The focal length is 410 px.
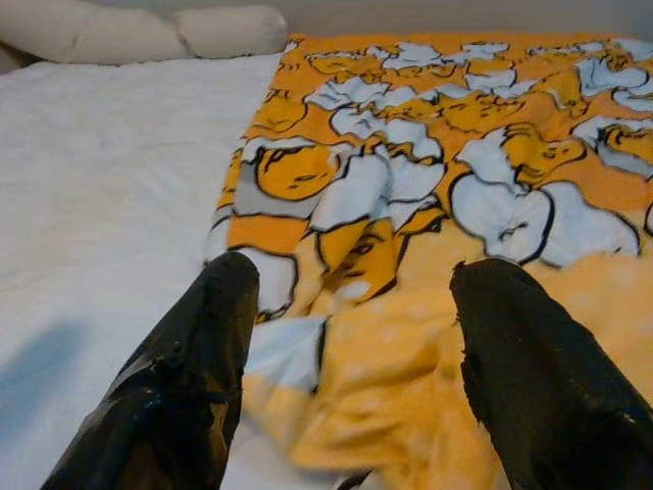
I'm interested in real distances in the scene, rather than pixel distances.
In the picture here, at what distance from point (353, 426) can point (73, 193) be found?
458 millimetres

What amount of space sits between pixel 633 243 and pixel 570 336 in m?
0.356

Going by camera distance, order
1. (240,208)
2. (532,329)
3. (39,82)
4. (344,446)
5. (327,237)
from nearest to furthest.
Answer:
(532,329), (344,446), (327,237), (240,208), (39,82)

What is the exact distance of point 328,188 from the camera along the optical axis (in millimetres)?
409

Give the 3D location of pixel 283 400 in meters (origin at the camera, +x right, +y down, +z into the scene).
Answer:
(-0.023, 0.087, 0.220)

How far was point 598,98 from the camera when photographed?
62.7 cm

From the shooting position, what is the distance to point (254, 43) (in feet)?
3.256

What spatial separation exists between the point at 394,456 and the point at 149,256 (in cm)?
29.0

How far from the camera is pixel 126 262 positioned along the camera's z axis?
38.3 centimetres

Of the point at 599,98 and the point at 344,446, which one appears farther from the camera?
the point at 599,98

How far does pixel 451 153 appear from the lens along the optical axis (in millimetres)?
500

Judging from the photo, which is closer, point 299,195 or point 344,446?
point 344,446

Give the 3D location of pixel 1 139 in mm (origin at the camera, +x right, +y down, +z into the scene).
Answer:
(-510, -156, 646)

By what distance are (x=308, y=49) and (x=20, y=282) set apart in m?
0.780

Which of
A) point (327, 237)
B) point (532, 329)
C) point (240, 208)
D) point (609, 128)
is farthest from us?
point (609, 128)

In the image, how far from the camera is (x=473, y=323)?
90 mm

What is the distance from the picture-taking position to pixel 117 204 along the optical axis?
0.471m

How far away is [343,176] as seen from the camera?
1.373ft

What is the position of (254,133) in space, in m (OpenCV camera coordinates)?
(-0.099, -0.148, 0.576)

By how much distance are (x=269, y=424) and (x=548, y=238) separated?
283mm

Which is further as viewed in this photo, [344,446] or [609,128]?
[609,128]

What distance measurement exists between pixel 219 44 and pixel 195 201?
690mm

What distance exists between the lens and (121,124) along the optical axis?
68.2cm
